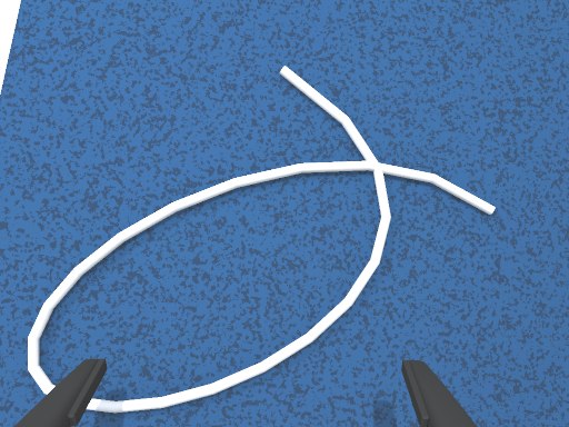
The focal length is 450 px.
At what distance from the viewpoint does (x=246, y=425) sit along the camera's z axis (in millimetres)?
160

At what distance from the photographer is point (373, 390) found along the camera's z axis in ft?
0.544

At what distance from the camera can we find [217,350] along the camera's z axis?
0.161 m

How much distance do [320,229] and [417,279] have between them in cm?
4.2

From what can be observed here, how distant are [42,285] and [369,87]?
0.467 ft

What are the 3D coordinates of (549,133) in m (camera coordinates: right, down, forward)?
(0.109, -0.033, 0.183)

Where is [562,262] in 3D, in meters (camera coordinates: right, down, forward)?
(0.111, 0.020, 0.178)

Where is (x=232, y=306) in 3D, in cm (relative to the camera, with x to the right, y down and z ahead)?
(-1.9, 3.4, 16.3)

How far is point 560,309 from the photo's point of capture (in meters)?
0.176

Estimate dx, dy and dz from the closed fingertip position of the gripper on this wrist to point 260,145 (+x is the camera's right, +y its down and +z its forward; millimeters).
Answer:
(0, -70, 40)

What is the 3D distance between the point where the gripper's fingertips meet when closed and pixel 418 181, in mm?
95

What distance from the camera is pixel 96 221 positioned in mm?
162

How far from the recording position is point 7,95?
16.3 centimetres

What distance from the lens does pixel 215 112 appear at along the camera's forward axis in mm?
170

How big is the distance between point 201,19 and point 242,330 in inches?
4.71

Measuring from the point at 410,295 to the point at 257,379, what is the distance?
0.215 ft

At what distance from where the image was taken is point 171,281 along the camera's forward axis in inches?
6.38

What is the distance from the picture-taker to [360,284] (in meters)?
0.165

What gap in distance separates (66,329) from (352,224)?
11.0 centimetres

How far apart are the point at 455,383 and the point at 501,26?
0.145 m

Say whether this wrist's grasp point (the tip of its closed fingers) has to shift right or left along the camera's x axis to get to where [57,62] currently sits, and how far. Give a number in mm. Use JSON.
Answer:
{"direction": "left", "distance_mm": 75}
